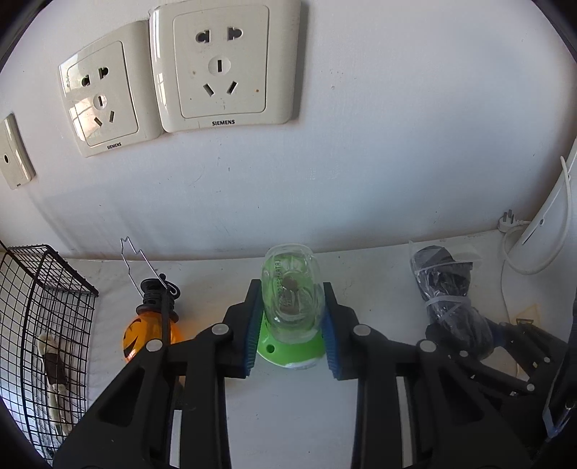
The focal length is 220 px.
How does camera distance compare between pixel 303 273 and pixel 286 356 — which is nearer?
pixel 303 273

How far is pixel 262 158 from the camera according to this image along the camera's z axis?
0.15 m

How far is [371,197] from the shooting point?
0.19m

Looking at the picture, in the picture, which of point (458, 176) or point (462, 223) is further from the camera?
point (462, 223)

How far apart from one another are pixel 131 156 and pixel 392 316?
0.26m

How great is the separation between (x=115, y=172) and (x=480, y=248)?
43.0cm

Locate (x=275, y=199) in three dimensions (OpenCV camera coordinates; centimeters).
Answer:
(-1.2, -2.7, 18.0)

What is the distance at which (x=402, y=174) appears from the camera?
0.559 ft

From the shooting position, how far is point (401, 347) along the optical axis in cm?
6.7

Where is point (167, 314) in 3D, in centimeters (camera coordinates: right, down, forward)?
(-8.9, 5.9, 13.5)

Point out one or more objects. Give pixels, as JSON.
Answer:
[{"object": "black wire basket", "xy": [43, 325]}, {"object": "wire hook", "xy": [142, 254]}, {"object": "clear bottle", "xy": [290, 306]}]

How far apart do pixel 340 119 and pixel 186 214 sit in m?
0.15

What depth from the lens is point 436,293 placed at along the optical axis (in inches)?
5.70

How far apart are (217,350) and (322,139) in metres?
0.14

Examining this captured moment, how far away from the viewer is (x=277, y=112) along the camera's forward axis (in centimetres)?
11.8

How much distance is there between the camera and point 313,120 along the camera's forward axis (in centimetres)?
13.1

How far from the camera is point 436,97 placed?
11.5 cm

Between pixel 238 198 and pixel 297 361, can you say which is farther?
pixel 238 198
